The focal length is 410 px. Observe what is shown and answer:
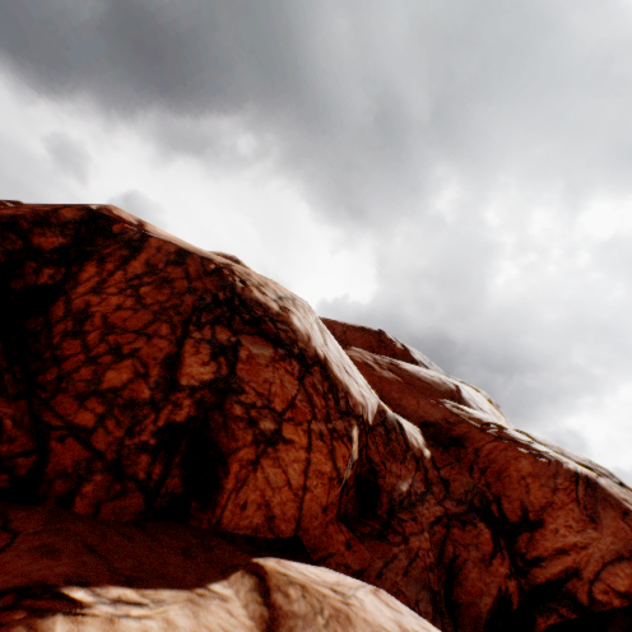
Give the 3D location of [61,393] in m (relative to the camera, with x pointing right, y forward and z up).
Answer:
(-4.65, 7.52, -1.44)

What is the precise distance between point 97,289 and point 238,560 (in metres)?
6.19

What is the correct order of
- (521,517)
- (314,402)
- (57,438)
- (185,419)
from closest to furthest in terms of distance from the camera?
1. (57,438)
2. (185,419)
3. (314,402)
4. (521,517)

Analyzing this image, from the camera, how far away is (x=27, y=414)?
6.88 metres

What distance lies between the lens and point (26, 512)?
20.4 feet

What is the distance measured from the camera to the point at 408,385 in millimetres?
19425

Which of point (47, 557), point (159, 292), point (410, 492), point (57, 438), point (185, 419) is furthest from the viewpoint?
point (410, 492)

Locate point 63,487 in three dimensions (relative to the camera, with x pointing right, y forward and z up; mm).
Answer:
(-4130, 6619, -2829)

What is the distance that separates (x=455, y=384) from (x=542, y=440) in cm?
468

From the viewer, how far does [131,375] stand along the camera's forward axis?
7639 millimetres

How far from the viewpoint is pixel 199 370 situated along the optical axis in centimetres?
819

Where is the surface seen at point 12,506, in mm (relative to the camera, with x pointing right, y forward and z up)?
(-4746, 6330, -3004)

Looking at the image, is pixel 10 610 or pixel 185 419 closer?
pixel 10 610

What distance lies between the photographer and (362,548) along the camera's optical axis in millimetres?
9846

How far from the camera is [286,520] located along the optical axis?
876cm

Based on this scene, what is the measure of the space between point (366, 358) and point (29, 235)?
50.8 feet

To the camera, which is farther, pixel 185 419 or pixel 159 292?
pixel 159 292

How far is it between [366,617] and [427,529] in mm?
6013

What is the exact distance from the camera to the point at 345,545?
31.8 feet

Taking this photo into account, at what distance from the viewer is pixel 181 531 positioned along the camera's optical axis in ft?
24.0

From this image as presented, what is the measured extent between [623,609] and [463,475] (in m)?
6.44

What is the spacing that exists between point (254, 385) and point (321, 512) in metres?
3.59

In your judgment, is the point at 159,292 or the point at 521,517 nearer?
the point at 159,292
